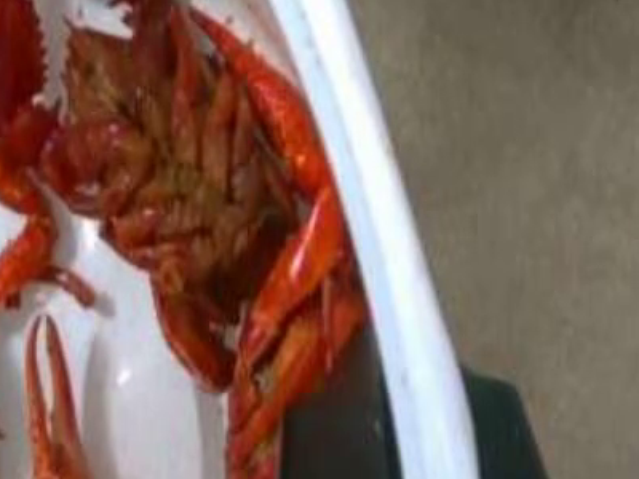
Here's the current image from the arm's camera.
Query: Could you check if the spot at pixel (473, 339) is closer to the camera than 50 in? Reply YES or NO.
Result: YES.
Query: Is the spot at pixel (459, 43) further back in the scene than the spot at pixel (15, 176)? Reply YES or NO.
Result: YES.
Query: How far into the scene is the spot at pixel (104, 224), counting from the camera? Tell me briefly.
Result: Depth: 7.1 in.
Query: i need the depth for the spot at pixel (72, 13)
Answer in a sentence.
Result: The depth is 7.1 in.
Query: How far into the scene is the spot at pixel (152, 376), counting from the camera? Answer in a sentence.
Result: Its depth is about 7.3 in.
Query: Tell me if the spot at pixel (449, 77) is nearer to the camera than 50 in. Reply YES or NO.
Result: YES.
